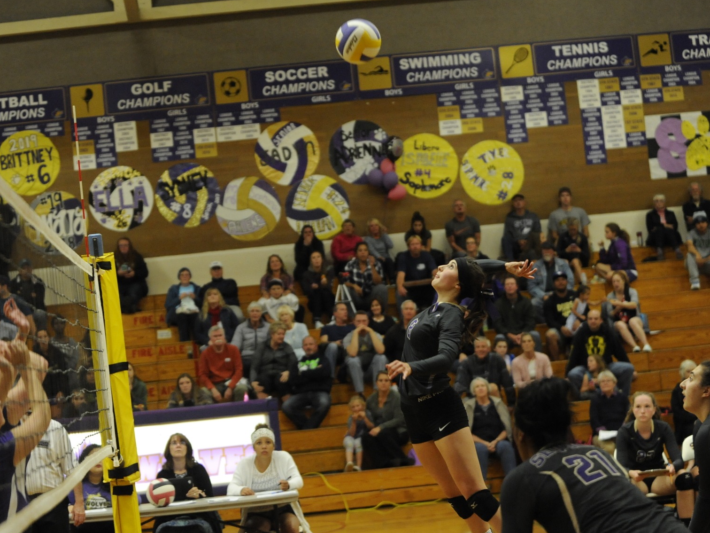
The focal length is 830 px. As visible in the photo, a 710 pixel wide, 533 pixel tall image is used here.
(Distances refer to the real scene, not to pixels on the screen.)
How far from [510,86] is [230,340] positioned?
25.5 feet

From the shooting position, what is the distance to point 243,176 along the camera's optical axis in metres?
16.2

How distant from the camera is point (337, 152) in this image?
16432mm

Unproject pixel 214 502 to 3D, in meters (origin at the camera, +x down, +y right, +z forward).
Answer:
(1.88, -1.12, 6.57)

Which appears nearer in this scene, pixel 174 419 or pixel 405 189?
pixel 174 419

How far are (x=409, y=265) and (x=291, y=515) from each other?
8.18 metres

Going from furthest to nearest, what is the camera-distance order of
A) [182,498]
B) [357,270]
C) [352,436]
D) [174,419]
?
[357,270]
[352,436]
[174,419]
[182,498]

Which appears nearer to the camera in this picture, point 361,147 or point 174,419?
point 174,419

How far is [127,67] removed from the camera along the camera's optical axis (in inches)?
628

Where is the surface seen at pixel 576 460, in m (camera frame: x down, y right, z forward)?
(0.73, 0.83, 3.16)

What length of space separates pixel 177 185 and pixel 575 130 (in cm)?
809

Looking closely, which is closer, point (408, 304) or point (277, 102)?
point (408, 304)

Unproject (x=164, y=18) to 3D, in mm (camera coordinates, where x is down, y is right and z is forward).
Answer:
(-4802, -3691, 15806)

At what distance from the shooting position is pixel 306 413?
12204 millimetres

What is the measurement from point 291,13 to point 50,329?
13.2 meters

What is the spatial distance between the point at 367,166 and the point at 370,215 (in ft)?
3.22

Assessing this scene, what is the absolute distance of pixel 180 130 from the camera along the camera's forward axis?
16.1 metres

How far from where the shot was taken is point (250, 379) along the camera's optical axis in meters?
12.3

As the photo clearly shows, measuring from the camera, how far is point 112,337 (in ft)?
17.4

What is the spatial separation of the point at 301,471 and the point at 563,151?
8.94 metres

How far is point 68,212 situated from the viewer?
15750mm

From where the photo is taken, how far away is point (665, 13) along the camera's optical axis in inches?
681

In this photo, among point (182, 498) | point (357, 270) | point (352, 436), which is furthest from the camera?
point (357, 270)
